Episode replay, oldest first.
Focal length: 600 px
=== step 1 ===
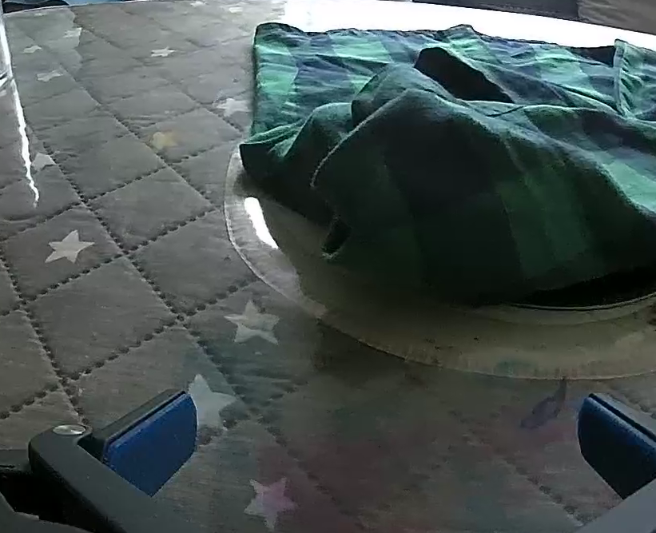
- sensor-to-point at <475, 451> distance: 187 mm
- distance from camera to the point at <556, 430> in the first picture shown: 193 mm
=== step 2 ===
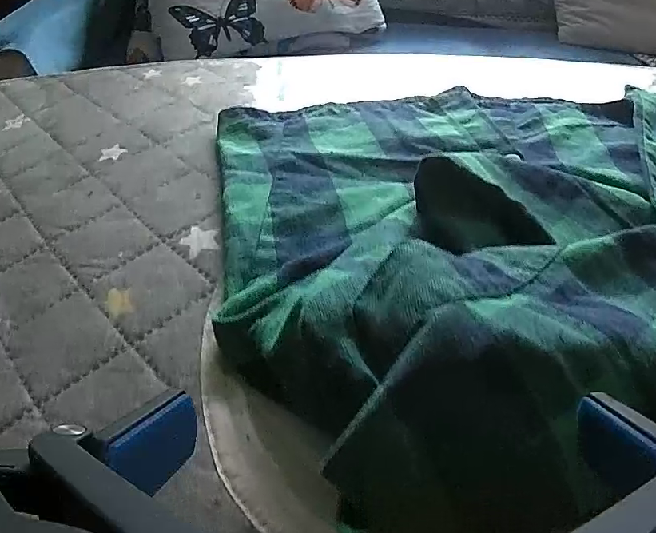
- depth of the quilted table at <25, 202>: 365 mm
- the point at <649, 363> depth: 187 mm
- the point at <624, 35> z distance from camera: 1554 mm
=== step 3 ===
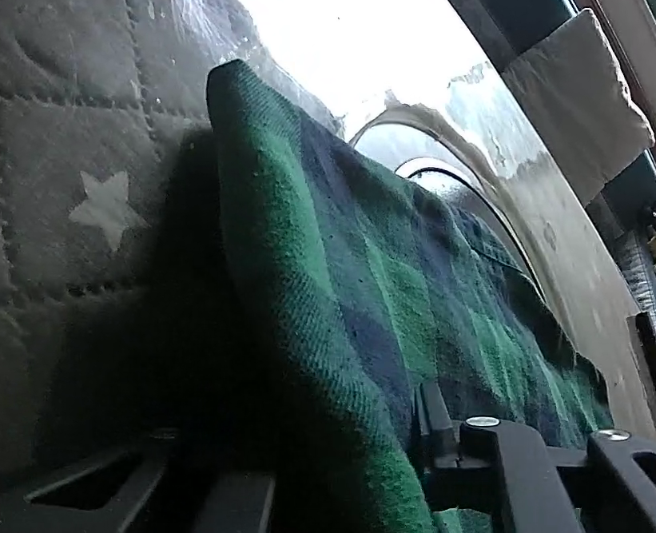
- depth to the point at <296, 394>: 101 mm
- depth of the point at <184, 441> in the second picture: 133 mm
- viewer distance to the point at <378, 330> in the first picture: 230 mm
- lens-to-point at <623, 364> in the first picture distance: 215 mm
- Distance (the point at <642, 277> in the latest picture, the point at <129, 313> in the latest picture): 2197 mm
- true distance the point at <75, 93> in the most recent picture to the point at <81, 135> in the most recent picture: 14 mm
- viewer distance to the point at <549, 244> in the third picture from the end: 232 mm
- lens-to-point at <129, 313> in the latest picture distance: 148 mm
